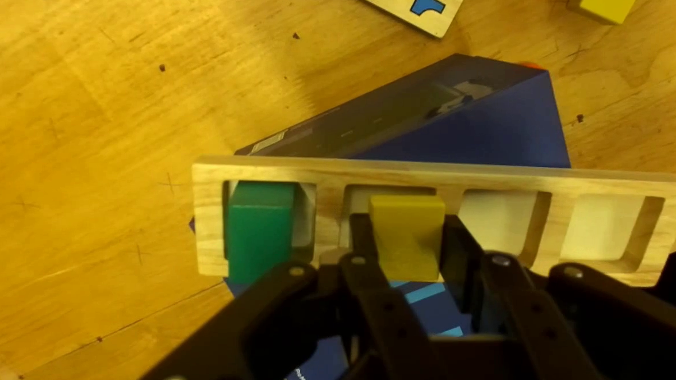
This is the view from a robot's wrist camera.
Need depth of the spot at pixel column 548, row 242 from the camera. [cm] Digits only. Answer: 18.9
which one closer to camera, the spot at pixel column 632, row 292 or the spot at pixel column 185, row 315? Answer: spot at pixel column 632, row 292
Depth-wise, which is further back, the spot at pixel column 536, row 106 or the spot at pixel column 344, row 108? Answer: spot at pixel column 344, row 108
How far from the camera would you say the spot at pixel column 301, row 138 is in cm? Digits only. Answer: 24.7
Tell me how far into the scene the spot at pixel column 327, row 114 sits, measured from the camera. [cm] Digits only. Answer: 28.1
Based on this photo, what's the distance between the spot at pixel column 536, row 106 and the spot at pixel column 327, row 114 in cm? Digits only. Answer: 13.7
